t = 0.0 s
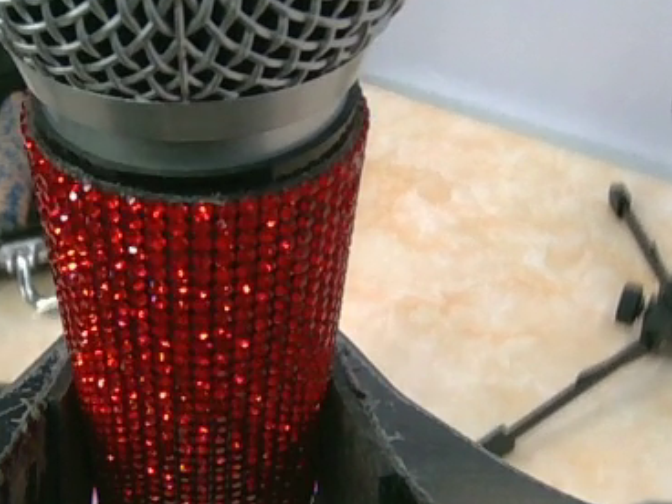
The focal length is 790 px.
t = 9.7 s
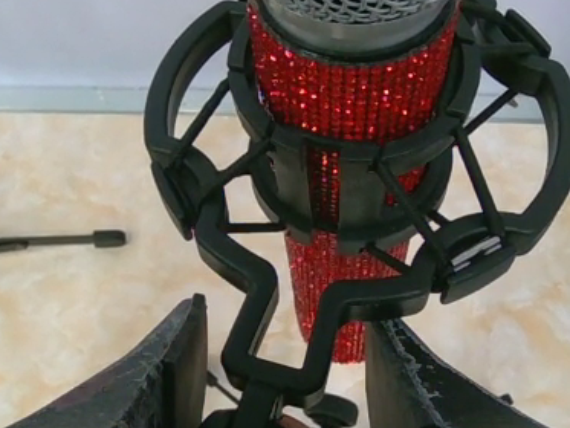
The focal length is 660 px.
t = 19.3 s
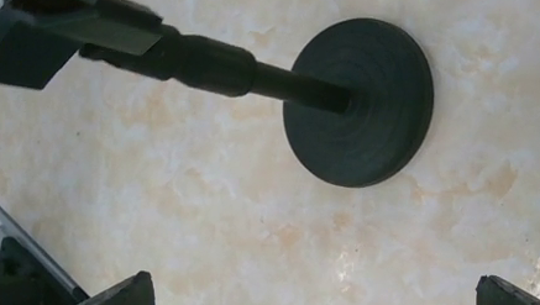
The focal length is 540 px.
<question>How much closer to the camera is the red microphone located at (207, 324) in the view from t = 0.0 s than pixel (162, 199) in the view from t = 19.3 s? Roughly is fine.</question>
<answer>0.41 m</answer>
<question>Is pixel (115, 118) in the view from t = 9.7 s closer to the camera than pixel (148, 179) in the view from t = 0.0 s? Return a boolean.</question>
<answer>false</answer>
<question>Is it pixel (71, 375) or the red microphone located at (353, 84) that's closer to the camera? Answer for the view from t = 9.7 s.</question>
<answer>the red microphone located at (353, 84)</answer>
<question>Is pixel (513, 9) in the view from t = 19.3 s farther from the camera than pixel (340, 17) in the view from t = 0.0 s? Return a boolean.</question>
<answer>true</answer>
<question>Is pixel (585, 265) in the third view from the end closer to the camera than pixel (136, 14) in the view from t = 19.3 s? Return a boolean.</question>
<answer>false</answer>
